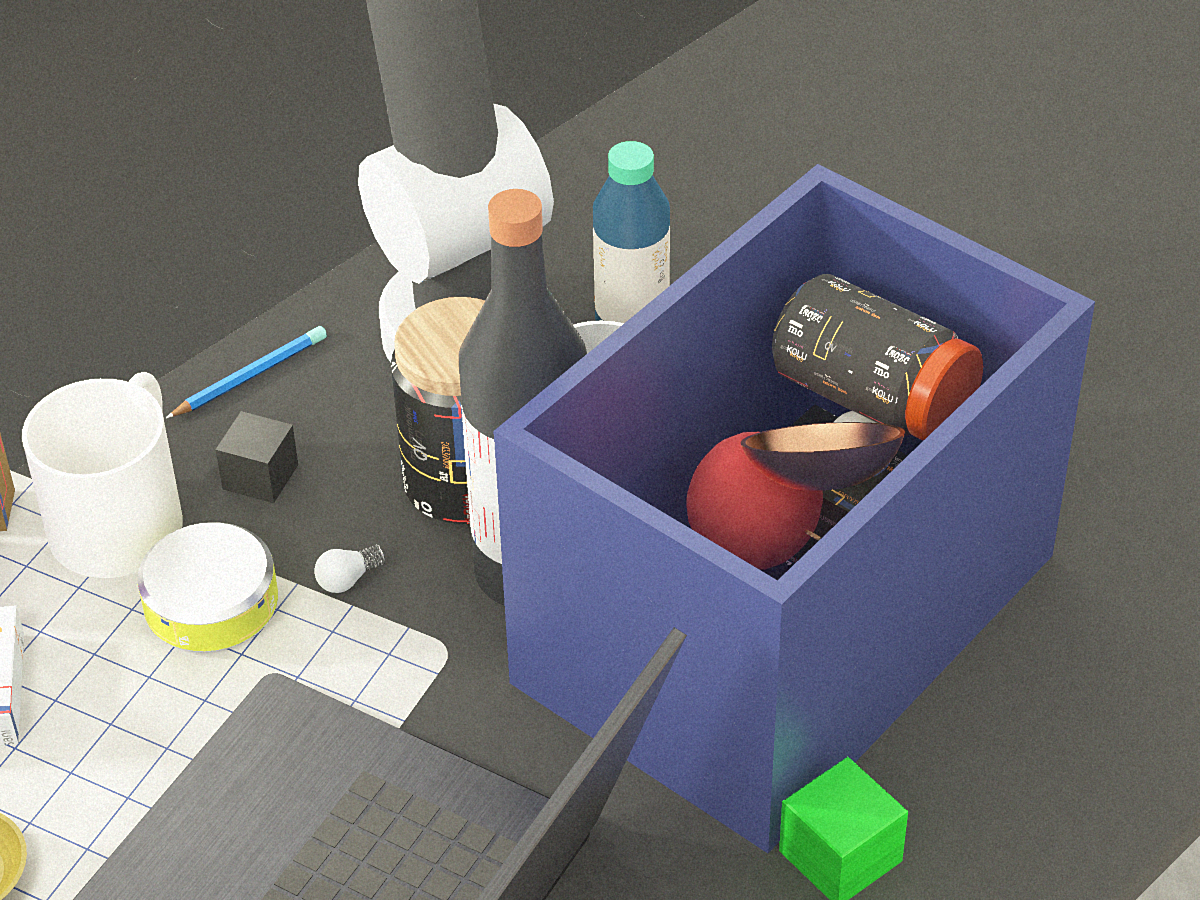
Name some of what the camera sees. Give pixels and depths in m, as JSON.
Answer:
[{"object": "can", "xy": [208, 587], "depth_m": 1.572}, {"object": "cube", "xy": [842, 831], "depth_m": 1.418}]

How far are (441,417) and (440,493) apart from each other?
0.231ft

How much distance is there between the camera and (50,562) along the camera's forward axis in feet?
5.37

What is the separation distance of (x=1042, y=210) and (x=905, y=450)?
0.31m

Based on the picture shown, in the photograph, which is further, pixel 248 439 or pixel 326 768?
pixel 248 439

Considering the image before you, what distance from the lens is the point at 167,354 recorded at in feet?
7.17

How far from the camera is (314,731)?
152.1cm

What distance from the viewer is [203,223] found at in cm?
213.3

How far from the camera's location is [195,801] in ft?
4.88

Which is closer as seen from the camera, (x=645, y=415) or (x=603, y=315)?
(x=645, y=415)

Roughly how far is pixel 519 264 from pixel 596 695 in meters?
0.26

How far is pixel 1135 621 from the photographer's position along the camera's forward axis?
158.8 centimetres

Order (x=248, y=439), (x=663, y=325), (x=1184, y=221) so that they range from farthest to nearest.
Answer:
1. (x=1184, y=221)
2. (x=248, y=439)
3. (x=663, y=325)

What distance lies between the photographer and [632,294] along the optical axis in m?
1.74

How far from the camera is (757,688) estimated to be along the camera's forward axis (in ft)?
4.51

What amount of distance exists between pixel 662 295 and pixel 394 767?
12.63 inches

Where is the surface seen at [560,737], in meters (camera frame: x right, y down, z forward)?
(-0.024, 0.174, 1.531)

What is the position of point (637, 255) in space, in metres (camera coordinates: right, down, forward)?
(0.025, -0.131, 1.713)
